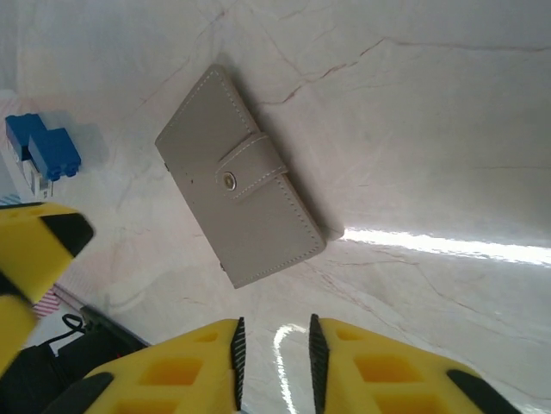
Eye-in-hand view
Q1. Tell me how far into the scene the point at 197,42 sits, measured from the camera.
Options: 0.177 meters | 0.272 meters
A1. 0.177 meters

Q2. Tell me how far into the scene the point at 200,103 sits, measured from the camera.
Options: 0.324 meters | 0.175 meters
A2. 0.175 meters

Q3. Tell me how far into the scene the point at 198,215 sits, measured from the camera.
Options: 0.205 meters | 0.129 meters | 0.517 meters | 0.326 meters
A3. 0.205 meters

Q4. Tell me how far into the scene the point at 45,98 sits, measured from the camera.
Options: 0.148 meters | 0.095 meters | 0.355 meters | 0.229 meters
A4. 0.355 meters

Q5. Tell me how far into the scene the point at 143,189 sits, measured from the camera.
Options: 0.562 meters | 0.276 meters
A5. 0.276 meters

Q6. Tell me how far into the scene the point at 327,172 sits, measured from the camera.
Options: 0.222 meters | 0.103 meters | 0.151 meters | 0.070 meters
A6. 0.151 meters

